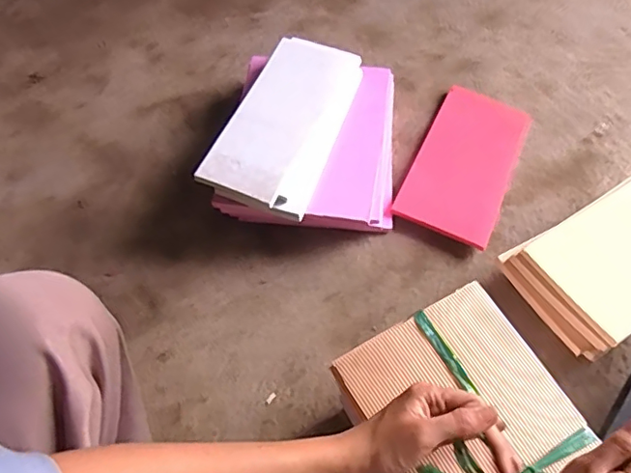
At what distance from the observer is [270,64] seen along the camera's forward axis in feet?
2.674

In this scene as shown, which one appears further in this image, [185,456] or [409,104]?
[409,104]

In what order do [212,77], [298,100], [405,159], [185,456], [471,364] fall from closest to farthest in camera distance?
[185,456] → [471,364] → [298,100] → [405,159] → [212,77]

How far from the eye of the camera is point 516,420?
463 millimetres

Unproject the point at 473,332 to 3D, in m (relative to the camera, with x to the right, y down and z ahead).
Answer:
(0.145, 0.088, 0.494)

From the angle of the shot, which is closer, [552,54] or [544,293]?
[544,293]

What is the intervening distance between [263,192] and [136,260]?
0.228 meters

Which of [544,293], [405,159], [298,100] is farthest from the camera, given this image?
[405,159]

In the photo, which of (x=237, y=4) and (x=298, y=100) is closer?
(x=298, y=100)

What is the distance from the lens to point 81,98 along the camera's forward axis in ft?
3.054

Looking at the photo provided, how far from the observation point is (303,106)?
2.518 feet

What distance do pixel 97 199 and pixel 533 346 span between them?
26.41 inches

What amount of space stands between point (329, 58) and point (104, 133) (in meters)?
0.392

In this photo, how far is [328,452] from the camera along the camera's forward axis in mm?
366

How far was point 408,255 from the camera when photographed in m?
0.800

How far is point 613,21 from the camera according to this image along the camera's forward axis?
104.8cm

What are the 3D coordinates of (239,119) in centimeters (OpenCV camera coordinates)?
(-10.7, -16.5, 76.0)

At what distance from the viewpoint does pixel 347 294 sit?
76.2cm

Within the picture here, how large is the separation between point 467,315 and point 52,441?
0.349 meters

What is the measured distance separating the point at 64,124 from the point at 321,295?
53.0 cm

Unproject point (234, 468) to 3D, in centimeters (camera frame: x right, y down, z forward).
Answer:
(-5.0, 14.4, 33.5)

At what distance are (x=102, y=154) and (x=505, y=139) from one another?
652mm

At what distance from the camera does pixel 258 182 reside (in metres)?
0.711
